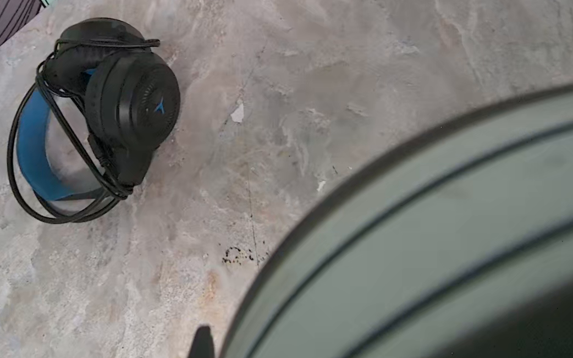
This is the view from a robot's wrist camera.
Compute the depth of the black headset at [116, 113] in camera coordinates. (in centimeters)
31.5 centimeters

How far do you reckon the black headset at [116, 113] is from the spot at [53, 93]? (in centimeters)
12.0 centimeters

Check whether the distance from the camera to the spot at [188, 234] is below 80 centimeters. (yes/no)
yes

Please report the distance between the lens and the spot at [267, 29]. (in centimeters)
41.4 centimeters

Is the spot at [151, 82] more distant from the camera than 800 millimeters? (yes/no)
no

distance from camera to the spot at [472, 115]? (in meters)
0.069 meters

